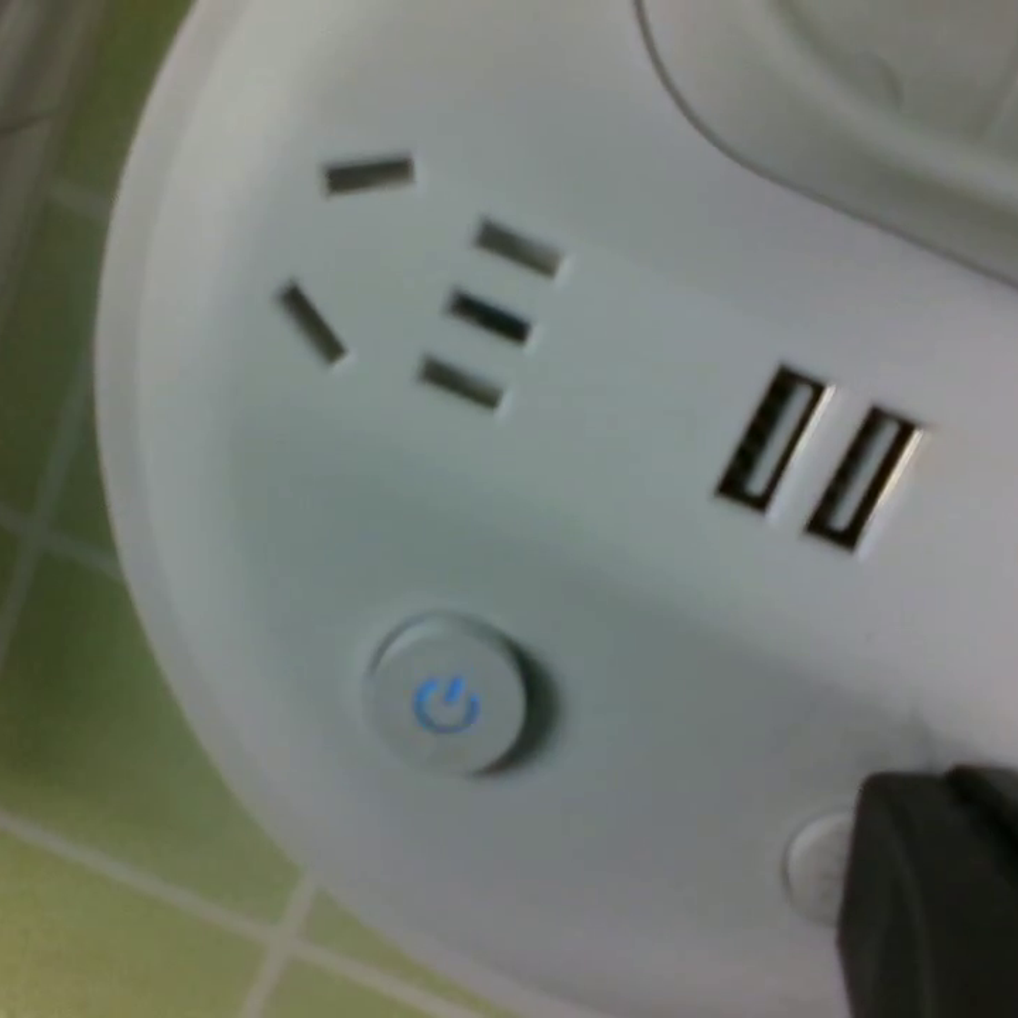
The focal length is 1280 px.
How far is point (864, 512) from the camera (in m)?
0.11
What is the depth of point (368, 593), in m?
0.12
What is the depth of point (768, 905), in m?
0.13
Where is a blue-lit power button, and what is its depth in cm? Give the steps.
Pixel: (444, 683)
Endpoints: (369, 675), (524, 714)
Apparent span = √((524 − 369)² + (714 − 675)²) = 160 px
Physical span ≈ 1.5 cm
Distance from the camera = focal length × physical span ÷ apparent span = 1280 × 1.5 ÷ 160 = 12.0 cm
